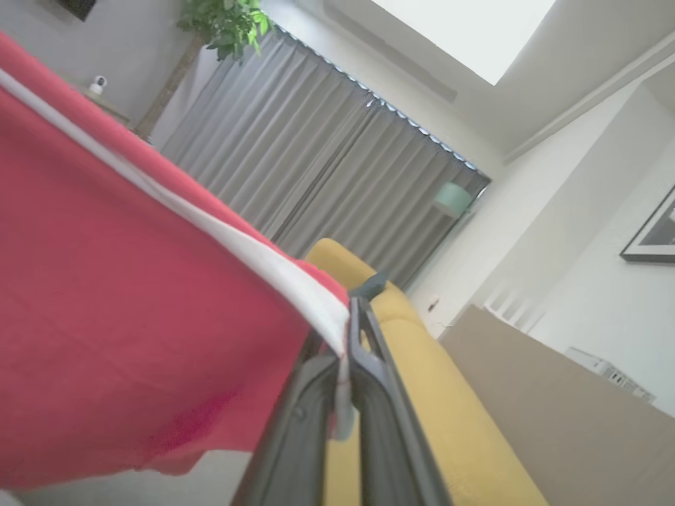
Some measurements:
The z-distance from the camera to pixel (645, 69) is 1.63 meters.
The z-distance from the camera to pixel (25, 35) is 2.09 meters.
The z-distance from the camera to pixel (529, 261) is 1.65 meters.
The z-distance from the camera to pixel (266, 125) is 3.79 meters.
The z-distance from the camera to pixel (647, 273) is 1.15 meters.
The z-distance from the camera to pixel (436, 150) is 3.70 meters.
